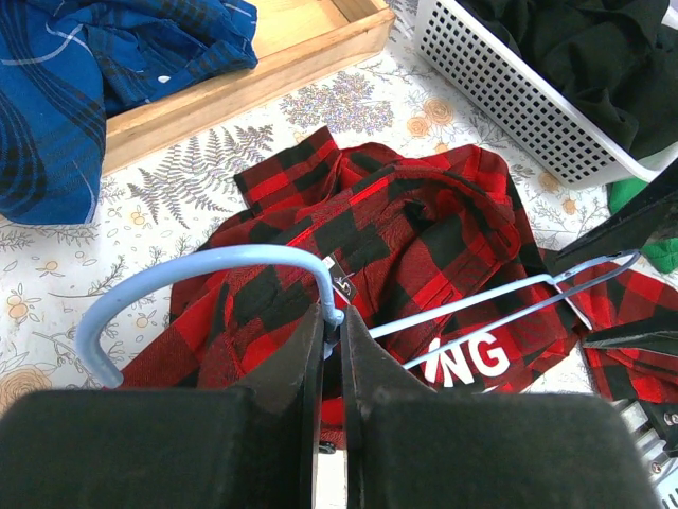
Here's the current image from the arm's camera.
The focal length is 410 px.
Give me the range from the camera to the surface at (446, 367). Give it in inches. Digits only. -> 12.3
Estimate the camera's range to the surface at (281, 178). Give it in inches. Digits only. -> 15.7
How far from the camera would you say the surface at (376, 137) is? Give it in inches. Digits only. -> 18.3
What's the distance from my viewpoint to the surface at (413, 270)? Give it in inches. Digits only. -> 12.5
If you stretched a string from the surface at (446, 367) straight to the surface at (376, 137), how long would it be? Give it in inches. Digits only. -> 10.6
